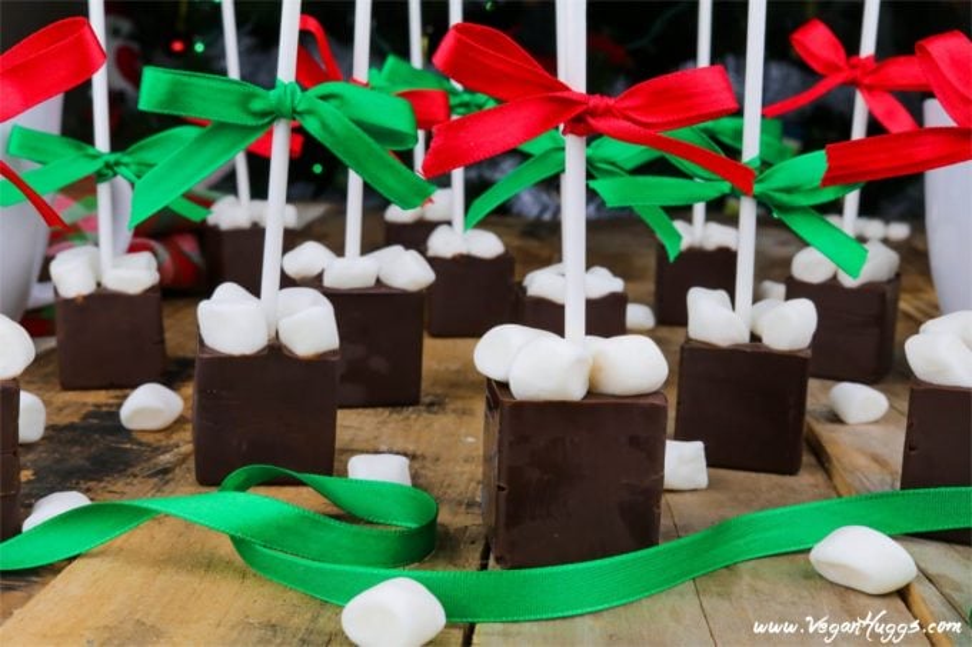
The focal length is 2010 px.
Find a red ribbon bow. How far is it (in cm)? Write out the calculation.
Position in the image: (571, 106)
Endpoints: (436, 66), (736, 109)
Size in the image = sqrt((736 - 436)**2 + (109 - 66)**2) = 303 px
Real size ~ 5.1 cm
Distance from the camera = focal length * real size / size in the image = 2010 * 5.1 / 303 = 33.8 cm
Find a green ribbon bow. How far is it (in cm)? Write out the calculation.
Position in the image: (259, 107)
Endpoints: (139, 104), (413, 139)
Size in the image = sqrt((413 - 139)**2 + (139 - 104)**2) = 276 px
Real size ~ 5.1 cm
Distance from the camera = focal length * real size / size in the image = 2010 * 5.1 / 276 = 37.1 cm
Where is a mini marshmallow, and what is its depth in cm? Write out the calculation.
Position in the image: (864, 560)
Endpoints: (811, 550), (916, 573)
Size in the image = sqrt((916 - 811)**2 + (573 - 550)**2) = 107 px
Real size ~ 1.8 cm
Distance from the camera = focal length * real size / size in the image = 2010 * 1.8 / 107 = 33.8 cm
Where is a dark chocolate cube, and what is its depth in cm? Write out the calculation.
Position in the image: (571, 476)
Endpoints: (483, 504), (663, 447)
Size in the image = sqrt((663 - 483)**2 + (504 - 447)**2) = 189 px
Real size ~ 3.2 cm
Distance from the camera = focal length * real size / size in the image = 2010 * 3.2 / 189 = 34.0 cm
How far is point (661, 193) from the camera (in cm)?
40.2
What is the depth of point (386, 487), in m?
0.361
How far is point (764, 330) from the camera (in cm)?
39.6
